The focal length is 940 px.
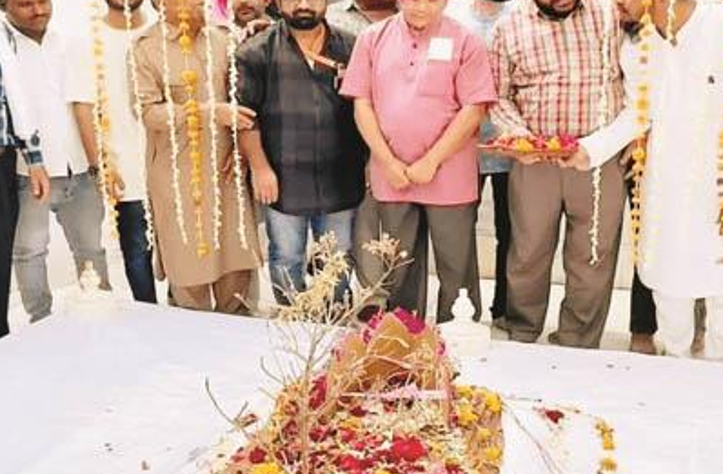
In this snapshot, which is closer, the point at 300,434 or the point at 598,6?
the point at 300,434

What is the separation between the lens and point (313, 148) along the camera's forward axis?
3.20 m

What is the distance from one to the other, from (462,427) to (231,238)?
189 centimetres

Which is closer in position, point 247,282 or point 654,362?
point 654,362

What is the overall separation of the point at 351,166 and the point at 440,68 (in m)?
0.49

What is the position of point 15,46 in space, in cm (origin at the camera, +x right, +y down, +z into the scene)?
(-115, -63, 320)

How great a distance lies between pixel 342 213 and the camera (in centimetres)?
333

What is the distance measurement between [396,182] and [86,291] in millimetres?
1045

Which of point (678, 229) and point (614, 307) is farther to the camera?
point (614, 307)

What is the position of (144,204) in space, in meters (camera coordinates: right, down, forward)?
(-0.76, -0.11, 3.31)

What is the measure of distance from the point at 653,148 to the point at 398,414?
162 centimetres

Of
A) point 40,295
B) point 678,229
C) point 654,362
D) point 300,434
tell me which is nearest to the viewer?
point 300,434

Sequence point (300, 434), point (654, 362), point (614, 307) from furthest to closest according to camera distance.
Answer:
point (614, 307), point (654, 362), point (300, 434)

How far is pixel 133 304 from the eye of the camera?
9.07 feet

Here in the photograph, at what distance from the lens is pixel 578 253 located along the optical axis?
127 inches

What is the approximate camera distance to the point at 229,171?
130 inches

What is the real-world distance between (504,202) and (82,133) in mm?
1634

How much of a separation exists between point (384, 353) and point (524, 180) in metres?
1.58

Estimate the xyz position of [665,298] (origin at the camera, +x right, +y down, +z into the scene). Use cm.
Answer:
(96, 19, 290)

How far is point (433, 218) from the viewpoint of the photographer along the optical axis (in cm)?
319

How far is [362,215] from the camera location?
340cm

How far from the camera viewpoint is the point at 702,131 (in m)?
2.76

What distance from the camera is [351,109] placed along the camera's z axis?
3.26 m
